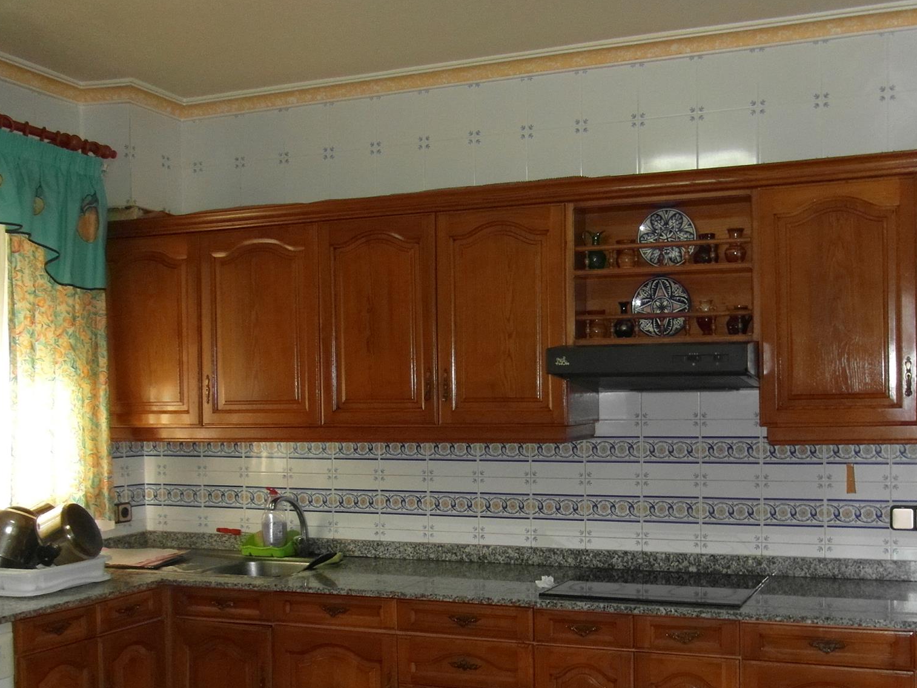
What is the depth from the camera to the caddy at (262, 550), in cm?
374.6
